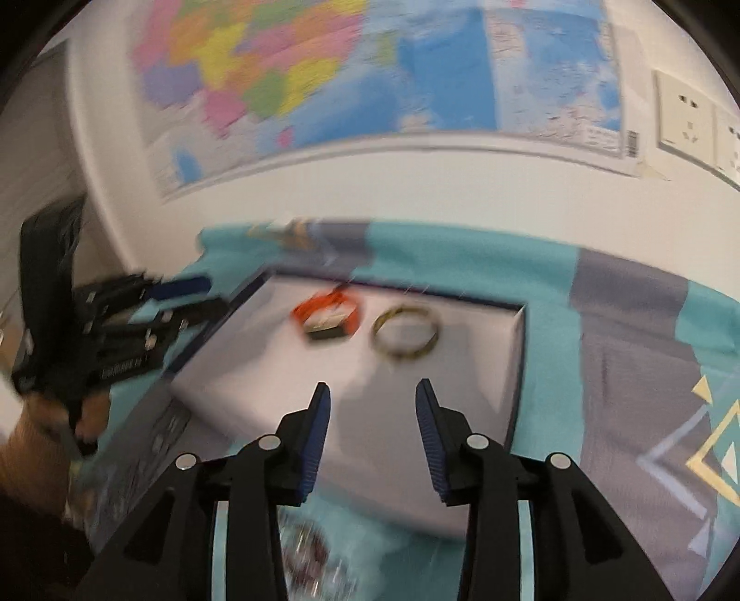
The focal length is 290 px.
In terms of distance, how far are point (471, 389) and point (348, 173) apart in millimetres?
288

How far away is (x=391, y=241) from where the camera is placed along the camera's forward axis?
1.116 ft

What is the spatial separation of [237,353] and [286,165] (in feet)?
0.887

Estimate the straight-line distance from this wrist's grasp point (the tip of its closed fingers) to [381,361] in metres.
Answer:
0.107

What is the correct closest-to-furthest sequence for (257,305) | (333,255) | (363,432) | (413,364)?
(363,432), (413,364), (257,305), (333,255)

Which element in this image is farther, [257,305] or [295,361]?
[257,305]

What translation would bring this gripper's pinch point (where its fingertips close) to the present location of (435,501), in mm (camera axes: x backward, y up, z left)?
(-16, -76, -38)

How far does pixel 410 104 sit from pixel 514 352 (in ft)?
0.874

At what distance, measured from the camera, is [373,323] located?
0.868 ft

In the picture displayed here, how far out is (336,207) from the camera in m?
0.369

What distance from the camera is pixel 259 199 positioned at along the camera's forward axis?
42.1cm

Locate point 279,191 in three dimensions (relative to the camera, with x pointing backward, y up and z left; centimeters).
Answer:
(-39.1, 19.9, 14.3)

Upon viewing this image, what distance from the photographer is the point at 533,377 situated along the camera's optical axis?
195 millimetres

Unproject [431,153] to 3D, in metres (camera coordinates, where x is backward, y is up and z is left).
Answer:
(-0.265, 0.181, -0.065)

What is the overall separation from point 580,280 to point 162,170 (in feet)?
2.781

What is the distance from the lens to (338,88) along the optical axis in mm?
247

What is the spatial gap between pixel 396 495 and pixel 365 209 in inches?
12.77

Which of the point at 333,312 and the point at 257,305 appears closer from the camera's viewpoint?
the point at 333,312

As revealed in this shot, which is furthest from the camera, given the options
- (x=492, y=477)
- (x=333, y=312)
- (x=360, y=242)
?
(x=360, y=242)

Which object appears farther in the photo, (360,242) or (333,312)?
(360,242)

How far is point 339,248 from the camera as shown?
1.268 ft

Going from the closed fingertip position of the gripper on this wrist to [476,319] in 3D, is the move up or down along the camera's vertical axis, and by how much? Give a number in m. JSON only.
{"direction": "up", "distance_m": 0.037}

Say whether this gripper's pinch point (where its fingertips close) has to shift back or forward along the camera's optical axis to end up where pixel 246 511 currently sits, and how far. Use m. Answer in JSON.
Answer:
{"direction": "back", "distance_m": 0.081}

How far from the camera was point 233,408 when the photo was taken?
223mm

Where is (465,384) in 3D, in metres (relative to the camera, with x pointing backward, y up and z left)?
(-0.205, -0.050, -0.072)

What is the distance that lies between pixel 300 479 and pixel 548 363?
213mm

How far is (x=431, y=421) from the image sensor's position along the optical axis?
0.091m
